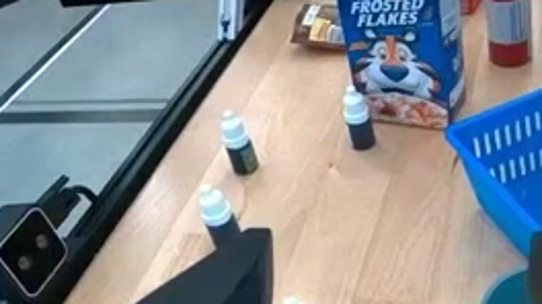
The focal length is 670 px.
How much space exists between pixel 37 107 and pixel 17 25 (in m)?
0.906

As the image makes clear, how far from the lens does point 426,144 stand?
0.467 metres

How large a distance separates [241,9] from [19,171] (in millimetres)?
1702

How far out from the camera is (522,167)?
1.316 ft

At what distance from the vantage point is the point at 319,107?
0.539 metres

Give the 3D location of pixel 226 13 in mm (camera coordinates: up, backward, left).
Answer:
(139, -680, 42)

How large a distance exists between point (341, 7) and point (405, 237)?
163 millimetres

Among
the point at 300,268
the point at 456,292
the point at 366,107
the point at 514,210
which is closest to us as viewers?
the point at 514,210

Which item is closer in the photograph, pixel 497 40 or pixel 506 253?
pixel 506 253

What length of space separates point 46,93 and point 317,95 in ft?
7.354

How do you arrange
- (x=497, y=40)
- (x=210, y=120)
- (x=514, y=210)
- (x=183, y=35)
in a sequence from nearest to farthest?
1. (x=514, y=210)
2. (x=497, y=40)
3. (x=210, y=120)
4. (x=183, y=35)

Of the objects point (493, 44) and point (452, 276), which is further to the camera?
point (493, 44)

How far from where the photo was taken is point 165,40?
9.014 feet

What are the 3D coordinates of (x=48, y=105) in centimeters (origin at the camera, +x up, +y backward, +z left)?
(16.9, -252.8, 80.0)

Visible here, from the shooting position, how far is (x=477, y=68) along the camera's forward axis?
52.3cm

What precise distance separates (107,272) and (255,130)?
0.160 m

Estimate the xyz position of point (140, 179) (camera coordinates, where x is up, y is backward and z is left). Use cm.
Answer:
(-2.1, -52.6, 9.8)

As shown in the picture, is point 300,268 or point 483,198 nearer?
point 483,198

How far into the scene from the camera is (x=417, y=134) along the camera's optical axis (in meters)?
0.478

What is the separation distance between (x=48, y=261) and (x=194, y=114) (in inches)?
7.54

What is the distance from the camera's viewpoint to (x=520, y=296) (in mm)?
284

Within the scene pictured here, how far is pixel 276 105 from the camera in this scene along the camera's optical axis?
1.835ft

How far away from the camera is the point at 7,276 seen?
1.354 ft
